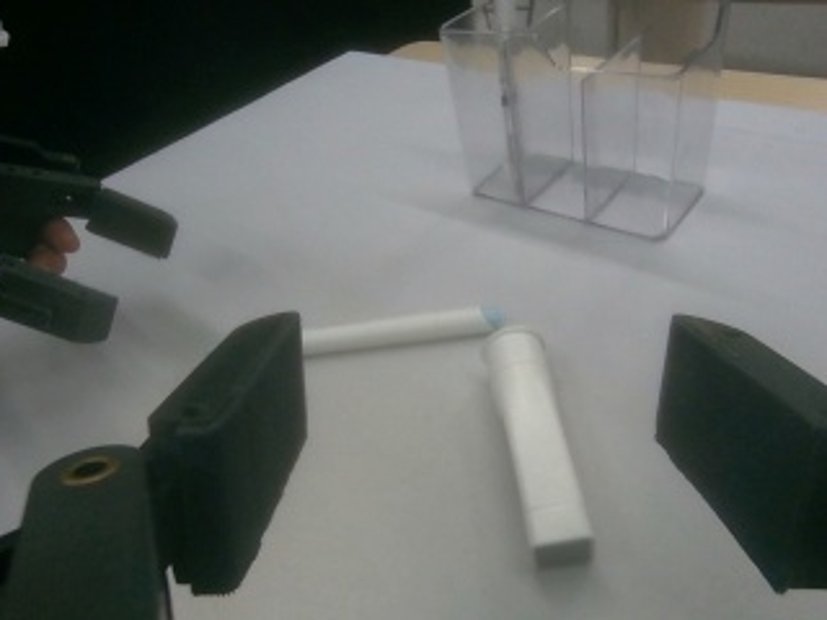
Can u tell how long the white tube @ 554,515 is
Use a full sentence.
Measured end to end, the white tube @ 554,515 is approximately 8.9 cm.
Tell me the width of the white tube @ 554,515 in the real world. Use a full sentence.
The white tube @ 554,515 is roughly 1.8 cm across.
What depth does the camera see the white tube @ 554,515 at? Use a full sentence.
Along the camera's viewing axis, the white tube @ 554,515 is 17.3 cm out.
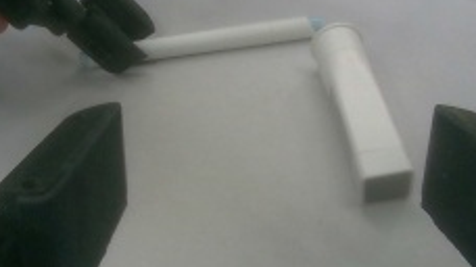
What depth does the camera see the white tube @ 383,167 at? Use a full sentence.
Along the camera's viewing axis, the white tube @ 383,167 is 16.7 cm out.
